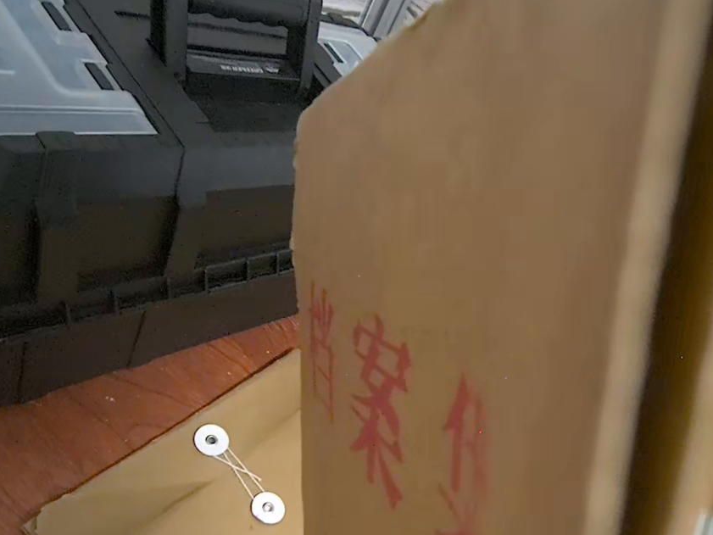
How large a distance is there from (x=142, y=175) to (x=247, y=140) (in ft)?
0.243

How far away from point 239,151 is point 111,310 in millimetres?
116

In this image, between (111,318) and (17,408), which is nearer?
(111,318)

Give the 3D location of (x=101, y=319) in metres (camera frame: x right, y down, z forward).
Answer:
(-0.146, 0.032, 0.369)

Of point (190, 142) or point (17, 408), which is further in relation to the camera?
point (17, 408)

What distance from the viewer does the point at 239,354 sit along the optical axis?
19.76 inches

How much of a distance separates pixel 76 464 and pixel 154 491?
0.161 feet

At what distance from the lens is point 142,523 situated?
38.0cm

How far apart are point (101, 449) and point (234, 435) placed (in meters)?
0.086

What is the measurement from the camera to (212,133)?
37.7 centimetres

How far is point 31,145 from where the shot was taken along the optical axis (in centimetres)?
31.0

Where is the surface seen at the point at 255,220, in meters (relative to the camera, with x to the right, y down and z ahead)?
(-0.062, -0.026, 0.404)

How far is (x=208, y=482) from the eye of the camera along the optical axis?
414 millimetres

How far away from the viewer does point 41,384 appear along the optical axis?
39.8 cm

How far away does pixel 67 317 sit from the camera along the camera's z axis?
0.350 m

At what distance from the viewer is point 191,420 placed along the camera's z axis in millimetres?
441

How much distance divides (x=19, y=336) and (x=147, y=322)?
0.265ft

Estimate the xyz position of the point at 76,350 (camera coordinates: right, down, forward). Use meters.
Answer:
(-0.169, 0.052, 0.389)

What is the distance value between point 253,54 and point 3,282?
225 mm

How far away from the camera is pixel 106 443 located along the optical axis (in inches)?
16.12
